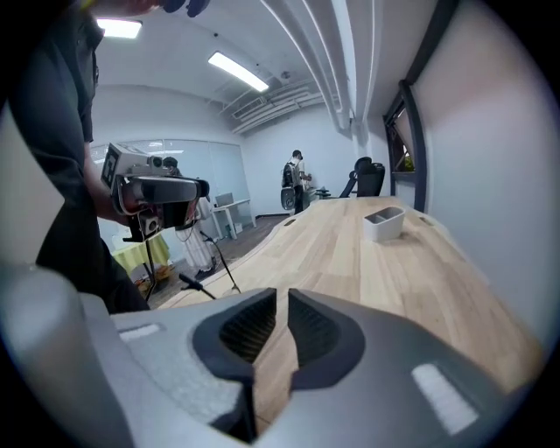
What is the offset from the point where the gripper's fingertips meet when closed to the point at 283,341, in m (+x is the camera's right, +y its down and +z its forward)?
(0.010, 0.130, 0.056)

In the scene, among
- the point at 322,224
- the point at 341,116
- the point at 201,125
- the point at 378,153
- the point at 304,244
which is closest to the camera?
the point at 304,244

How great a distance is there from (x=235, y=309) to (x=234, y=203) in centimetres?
308.7

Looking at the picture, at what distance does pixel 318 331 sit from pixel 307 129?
3.840m

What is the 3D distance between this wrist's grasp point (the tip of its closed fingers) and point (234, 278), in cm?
28.5

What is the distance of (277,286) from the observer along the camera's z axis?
287 millimetres

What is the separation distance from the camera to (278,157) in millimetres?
3491

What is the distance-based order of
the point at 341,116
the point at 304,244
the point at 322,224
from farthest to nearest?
the point at 341,116, the point at 322,224, the point at 304,244

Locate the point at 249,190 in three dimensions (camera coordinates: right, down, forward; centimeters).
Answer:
(-102.8, -108.8, 421.7)

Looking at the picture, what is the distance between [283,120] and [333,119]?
1608mm

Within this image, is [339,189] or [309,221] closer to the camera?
[309,221]

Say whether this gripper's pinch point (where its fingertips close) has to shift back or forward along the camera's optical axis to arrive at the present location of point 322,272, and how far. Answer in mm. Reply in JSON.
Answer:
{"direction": "forward", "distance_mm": 198}

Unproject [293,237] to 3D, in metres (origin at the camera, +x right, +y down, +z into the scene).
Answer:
(0.053, 0.060, 0.543)

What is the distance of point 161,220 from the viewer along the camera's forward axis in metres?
0.157

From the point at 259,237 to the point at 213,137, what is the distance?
2851mm

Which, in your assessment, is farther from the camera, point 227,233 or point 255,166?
point 255,166

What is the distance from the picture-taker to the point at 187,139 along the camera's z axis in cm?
228.3

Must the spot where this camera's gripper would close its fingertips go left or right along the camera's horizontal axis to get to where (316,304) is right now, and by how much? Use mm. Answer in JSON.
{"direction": "right", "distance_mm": 30}

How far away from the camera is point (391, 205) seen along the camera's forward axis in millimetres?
720

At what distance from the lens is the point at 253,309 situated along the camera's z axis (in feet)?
0.255

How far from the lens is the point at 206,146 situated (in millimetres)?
2743

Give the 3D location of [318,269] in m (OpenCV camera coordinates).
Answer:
(0.095, 0.118, 0.320)

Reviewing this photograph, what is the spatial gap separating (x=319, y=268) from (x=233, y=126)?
460.5cm

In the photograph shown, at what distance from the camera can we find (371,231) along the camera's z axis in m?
0.380

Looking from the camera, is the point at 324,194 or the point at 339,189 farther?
the point at 339,189

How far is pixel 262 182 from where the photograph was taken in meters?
3.929

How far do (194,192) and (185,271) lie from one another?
240.5 cm
